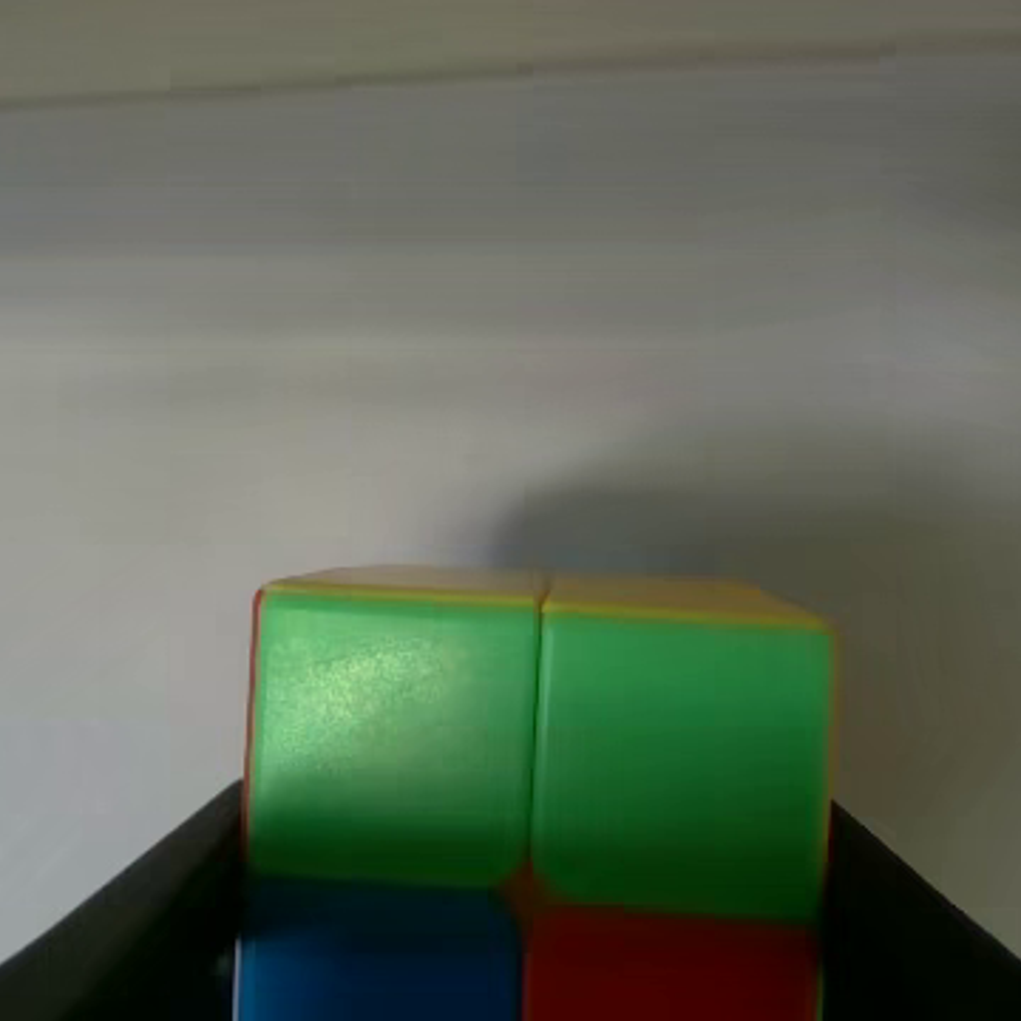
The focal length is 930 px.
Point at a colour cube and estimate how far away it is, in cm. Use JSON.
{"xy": [534, 752], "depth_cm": 8.0}
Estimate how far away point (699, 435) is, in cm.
16.6
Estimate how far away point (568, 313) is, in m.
0.177
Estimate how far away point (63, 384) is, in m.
0.188
